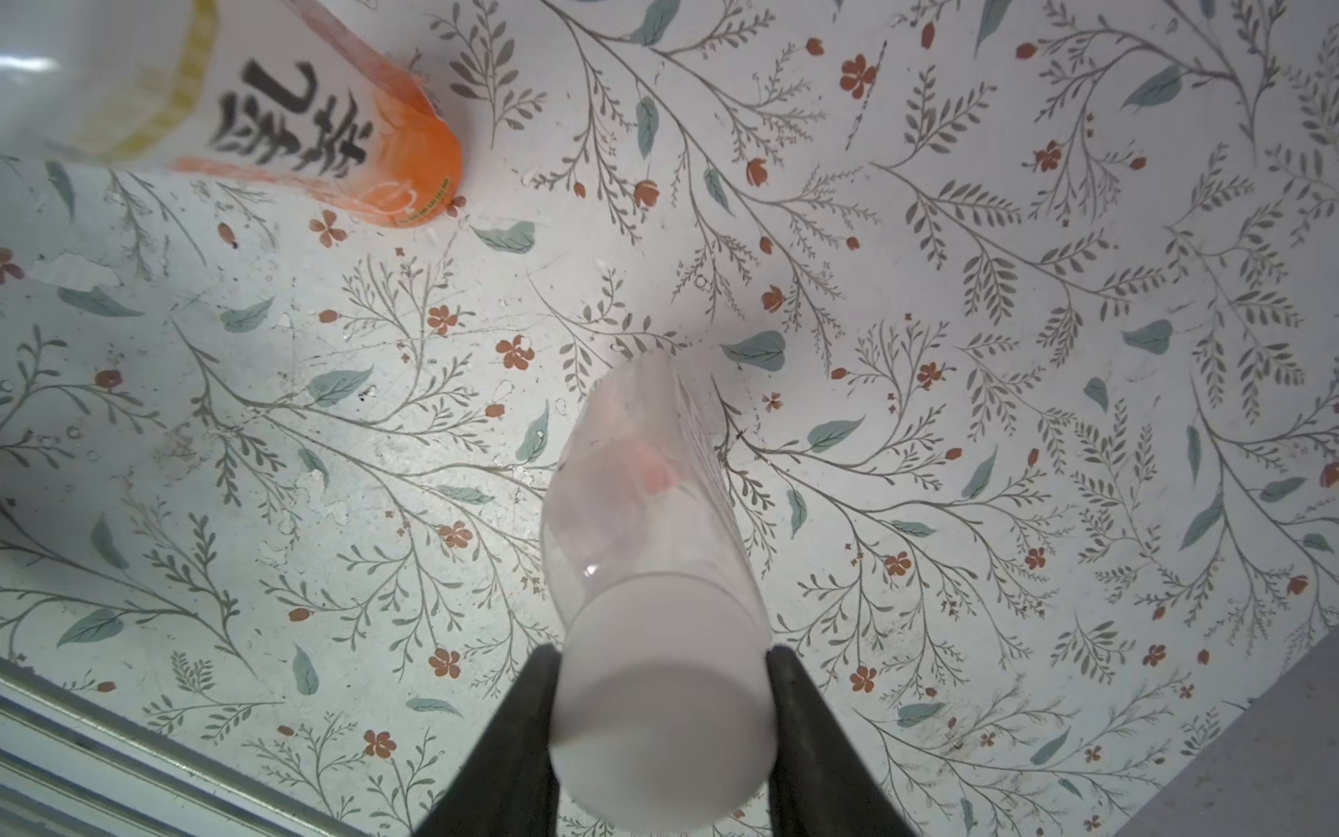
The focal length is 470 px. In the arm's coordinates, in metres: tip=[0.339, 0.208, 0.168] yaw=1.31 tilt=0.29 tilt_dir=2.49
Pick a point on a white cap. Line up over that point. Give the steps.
White cap: pixel (662, 739)
Going straight down, the gripper lands at: (667, 677)
Error right in the image: about -0.003 m
Error up in the image: about 0.007 m, after correcting for the viewing angle (in raw pixels, the point is below the landing spot)
Image right, in the arm's axes = (cos(yaw), sin(yaw)) = (cos(1.31), sin(1.31)) = (0.258, 0.966)
Image up, in the arm's axes = (-sin(yaw), cos(yaw)) = (-0.966, 0.258)
Move = error right * image right + error up * image up = -0.003 * (0.258, 0.966) + 0.007 * (-0.966, 0.258) = (-0.008, -0.001) m
Goal = tip + move = (0.339, 0.208) + (-0.008, -0.001) = (0.331, 0.207) m
Length of the move = sqrt((-0.008)^2 + (-0.001)^2) = 0.008 m
Lined up already (within 0.02 m)? 0.008 < 0.02, so yes
